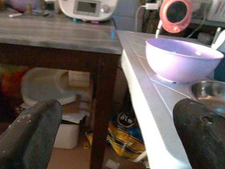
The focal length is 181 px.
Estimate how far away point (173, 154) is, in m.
0.183
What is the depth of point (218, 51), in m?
0.350
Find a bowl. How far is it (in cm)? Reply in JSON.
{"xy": [183, 59], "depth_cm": 28.9}
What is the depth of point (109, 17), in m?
0.815
